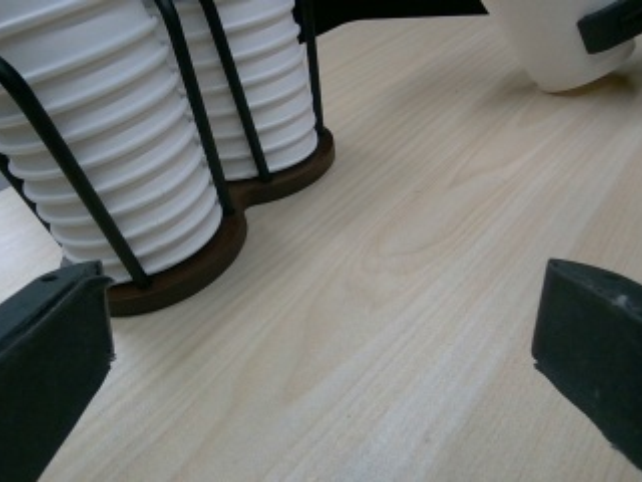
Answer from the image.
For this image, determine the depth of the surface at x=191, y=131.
Approximately 20.4 cm
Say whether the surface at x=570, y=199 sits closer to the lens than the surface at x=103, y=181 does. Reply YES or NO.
NO
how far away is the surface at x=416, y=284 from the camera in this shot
Approximately 19.7 cm
